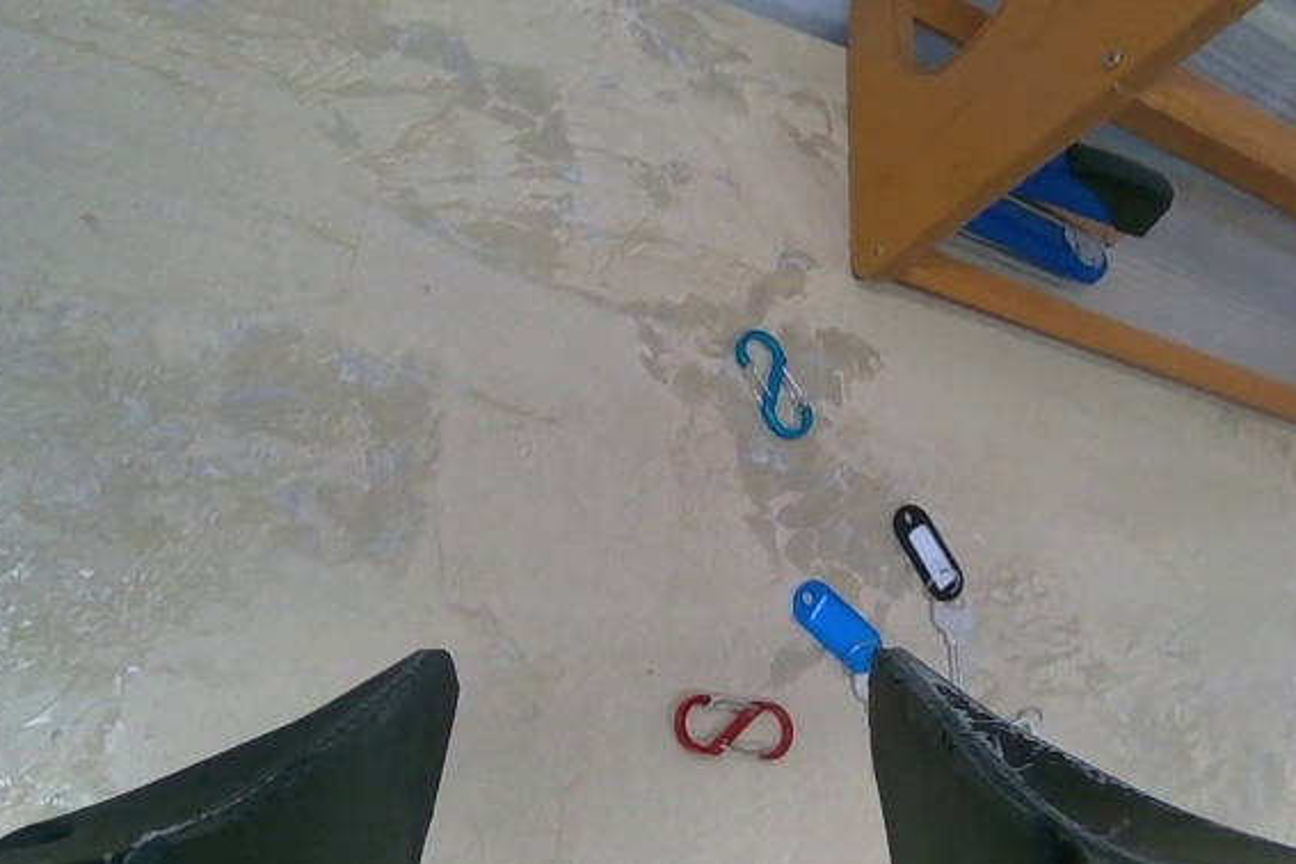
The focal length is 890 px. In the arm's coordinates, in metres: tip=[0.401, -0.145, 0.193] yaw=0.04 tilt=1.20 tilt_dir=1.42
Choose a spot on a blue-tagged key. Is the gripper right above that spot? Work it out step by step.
Blue-tagged key: at (821, 609)
Where the gripper would land: (451, 743)
Offset right in the image ~ 0.149 m
Offset up in the image ~ 0.060 m
Image right, in the arm's axes = (cos(yaw), sin(yaw)) = (cos(0.04), sin(0.04)) = (0.999, 0.040)
Image up, in the arm's axes = (-sin(yaw), cos(yaw)) = (-0.040, 0.999)
Move = offset right * image right + offset up * image up = 0.149 * (0.999, 0.040) + 0.060 * (-0.040, 0.999) = (0.146, 0.066) m
Goal = tip + move = (0.401, -0.145) + (0.146, 0.066) = (0.547, -0.079) m
Distance to move = sqrt(0.146**2 + 0.066**2) = 0.160 m
Lined up (within 0.02 m)? 0.160 >= 0.02, so no
